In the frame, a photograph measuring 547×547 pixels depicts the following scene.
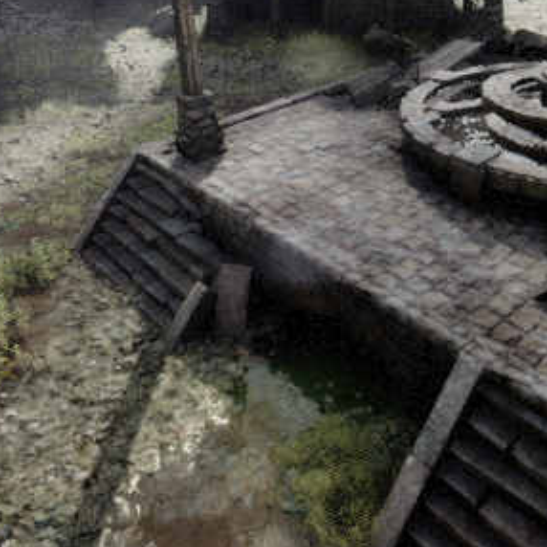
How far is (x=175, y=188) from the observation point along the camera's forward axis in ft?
37.2

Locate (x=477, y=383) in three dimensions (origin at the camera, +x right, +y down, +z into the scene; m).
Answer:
(2.22, 1.13, 6.92)

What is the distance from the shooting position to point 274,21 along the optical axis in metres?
24.6

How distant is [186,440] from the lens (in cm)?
855

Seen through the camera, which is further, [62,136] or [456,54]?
[62,136]

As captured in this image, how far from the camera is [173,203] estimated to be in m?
11.4

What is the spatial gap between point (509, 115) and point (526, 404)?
556 cm

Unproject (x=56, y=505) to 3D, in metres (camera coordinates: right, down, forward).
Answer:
(-2.48, 2.55, 7.98)

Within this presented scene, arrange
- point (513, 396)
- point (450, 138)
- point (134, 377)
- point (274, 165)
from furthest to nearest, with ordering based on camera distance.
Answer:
point (274, 165)
point (450, 138)
point (134, 377)
point (513, 396)

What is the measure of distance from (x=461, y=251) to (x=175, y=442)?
460cm

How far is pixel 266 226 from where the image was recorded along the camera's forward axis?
948 centimetres

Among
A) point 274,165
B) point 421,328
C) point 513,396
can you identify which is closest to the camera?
point 513,396

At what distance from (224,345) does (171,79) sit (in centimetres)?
1377

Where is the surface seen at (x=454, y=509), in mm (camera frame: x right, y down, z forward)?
(1887, 2345, 6887)

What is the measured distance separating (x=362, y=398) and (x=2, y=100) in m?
17.0

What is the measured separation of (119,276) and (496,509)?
7412 mm

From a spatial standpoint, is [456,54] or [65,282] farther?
[456,54]

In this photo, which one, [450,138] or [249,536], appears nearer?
[249,536]

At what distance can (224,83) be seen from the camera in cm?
2052

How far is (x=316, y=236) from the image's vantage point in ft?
30.7

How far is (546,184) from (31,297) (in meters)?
8.77

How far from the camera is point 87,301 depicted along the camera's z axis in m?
11.1

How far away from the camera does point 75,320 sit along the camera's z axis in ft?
35.1
